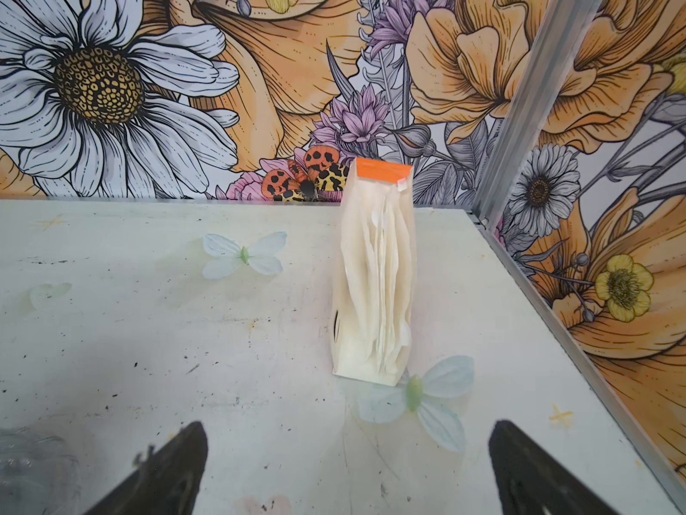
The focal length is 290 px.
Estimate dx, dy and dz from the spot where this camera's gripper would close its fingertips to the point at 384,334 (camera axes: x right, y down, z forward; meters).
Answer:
(0.031, 0.001, 0.129)

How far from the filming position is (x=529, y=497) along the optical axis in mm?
70

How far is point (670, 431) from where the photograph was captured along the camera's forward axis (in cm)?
25.2

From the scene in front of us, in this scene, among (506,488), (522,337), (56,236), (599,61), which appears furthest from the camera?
(56,236)

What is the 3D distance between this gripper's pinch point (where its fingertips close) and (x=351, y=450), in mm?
136

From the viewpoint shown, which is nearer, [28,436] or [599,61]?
[28,436]

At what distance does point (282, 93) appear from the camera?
401 mm

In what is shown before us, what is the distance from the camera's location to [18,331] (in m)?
0.26

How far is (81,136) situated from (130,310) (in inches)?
11.11

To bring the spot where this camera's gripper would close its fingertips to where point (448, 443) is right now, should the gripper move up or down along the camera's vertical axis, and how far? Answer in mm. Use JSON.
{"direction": "down", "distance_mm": 77}

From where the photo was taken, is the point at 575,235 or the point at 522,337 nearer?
the point at 522,337

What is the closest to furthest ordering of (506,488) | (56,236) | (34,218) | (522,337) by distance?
(506,488) < (522,337) < (56,236) < (34,218)

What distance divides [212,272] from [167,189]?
8.69 inches

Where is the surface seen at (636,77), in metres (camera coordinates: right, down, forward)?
(0.299, -0.171, 0.296)

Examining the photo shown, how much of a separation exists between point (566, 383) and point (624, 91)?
0.959 ft

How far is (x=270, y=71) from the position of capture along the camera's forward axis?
38.5 centimetres

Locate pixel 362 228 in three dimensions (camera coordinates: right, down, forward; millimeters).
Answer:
(14, -18, 211)

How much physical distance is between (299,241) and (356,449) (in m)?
0.24

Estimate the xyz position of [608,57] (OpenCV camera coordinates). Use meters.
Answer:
(0.295, -0.207, 0.325)

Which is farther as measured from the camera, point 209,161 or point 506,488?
point 209,161

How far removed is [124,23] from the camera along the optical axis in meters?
0.35

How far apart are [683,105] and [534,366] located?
0.26m

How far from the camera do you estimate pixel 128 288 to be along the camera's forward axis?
1.002 feet

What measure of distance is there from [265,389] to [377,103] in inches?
14.69

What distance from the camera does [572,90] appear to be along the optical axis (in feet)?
1.21

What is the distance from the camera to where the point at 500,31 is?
0.38 m

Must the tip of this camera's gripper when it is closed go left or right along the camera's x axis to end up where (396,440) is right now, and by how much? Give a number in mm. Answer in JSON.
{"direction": "right", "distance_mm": 39}
